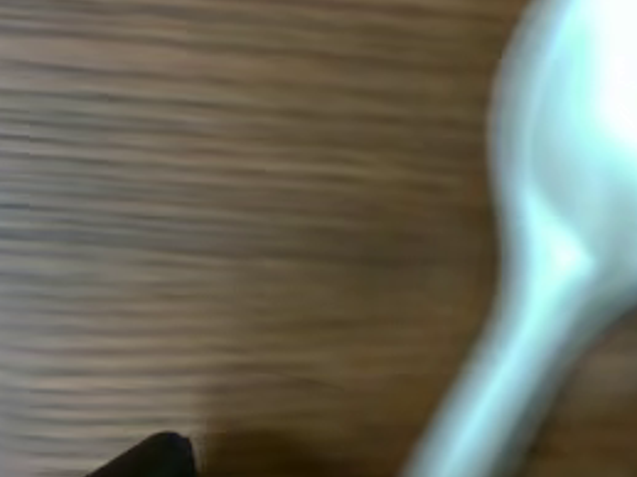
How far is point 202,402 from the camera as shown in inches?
4.29

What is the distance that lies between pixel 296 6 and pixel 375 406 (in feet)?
0.178

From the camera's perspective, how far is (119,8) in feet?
0.360

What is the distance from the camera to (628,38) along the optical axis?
102 mm

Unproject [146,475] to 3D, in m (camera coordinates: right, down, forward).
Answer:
(-0.017, 0.024, 0.089)

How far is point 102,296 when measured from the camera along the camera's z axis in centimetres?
11.0

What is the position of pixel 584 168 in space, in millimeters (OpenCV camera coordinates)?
(36, -9, 103)

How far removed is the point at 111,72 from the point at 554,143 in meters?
0.059

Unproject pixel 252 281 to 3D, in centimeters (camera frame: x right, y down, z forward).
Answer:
(-0.8, 0.5, 10.9)

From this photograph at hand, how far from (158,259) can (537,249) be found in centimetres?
4.9

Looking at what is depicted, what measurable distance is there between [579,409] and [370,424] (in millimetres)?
28

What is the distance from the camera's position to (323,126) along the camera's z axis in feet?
0.355

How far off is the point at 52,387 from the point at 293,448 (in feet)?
0.101

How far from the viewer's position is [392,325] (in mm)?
107

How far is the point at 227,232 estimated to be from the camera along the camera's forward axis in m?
0.109

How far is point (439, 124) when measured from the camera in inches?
4.21

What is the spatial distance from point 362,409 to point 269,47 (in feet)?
0.162

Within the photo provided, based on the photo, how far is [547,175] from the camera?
10.4 centimetres
